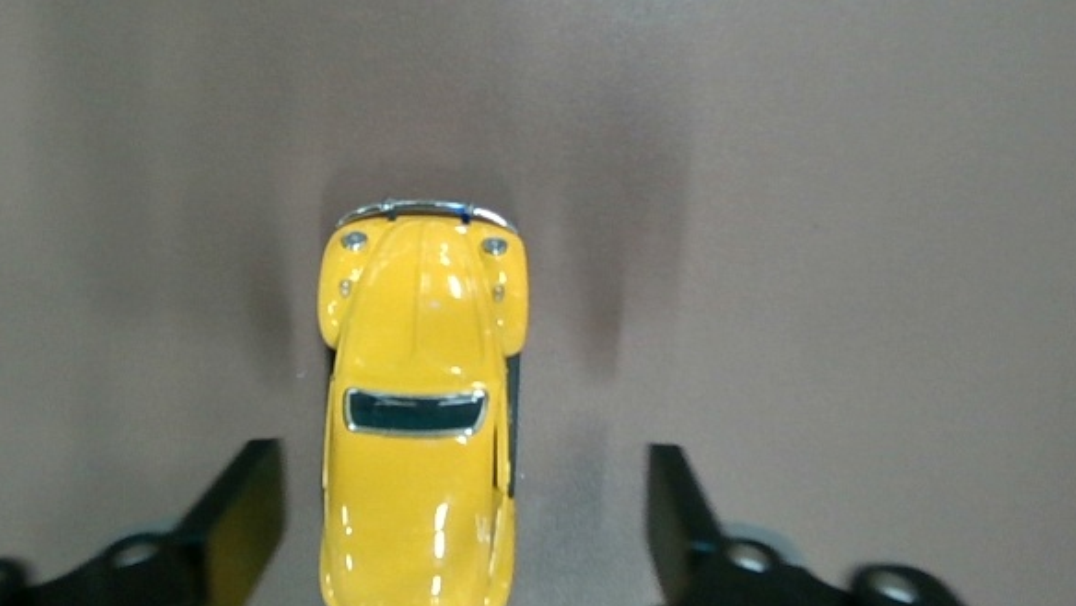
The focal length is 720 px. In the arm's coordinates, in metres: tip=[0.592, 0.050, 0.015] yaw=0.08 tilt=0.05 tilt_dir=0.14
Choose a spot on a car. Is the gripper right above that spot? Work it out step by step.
Car: at (422, 282)
Going straight down, the gripper lands at: (471, 466)
Error right in the image ≈ -0.008 m
Error up in the image ≈ 0.046 m
Image right, in the arm's axes = (cos(yaw), sin(yaw)) = (cos(0.08), sin(0.08)) = (0.997, 0.080)
Image up, in the arm's axes = (-sin(yaw), cos(yaw)) = (-0.080, 0.997)
Move = error right × image right + error up × image up = -0.008 × (0.997, 0.080) + 0.046 × (-0.080, 0.997) = (-0.012, 0.045) m
Goal = tip + move = (0.592, 0.050) + (-0.012, 0.045) = (0.580, 0.095) m
Distance to move = √((-0.012)² + 0.045²) = 0.047 m
Lined up (within 0.02 m)? 0.047 ≥ 0.02, so no
